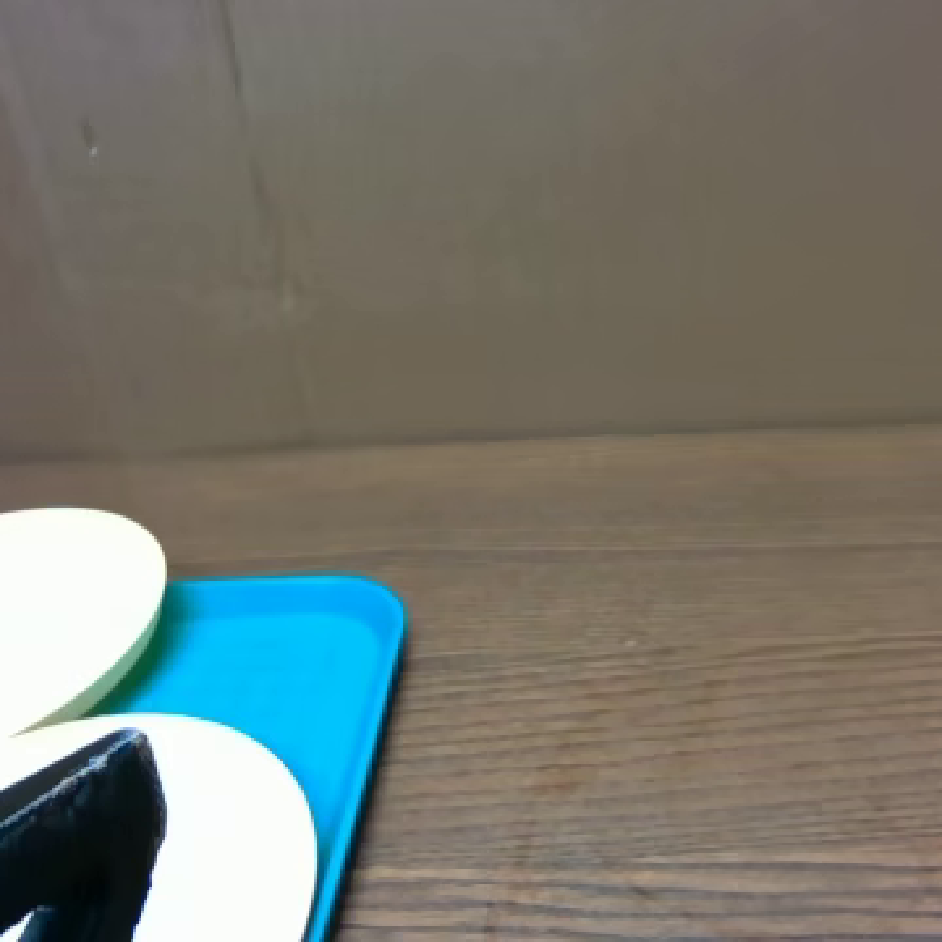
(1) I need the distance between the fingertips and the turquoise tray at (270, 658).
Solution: Approximately 34.4cm.
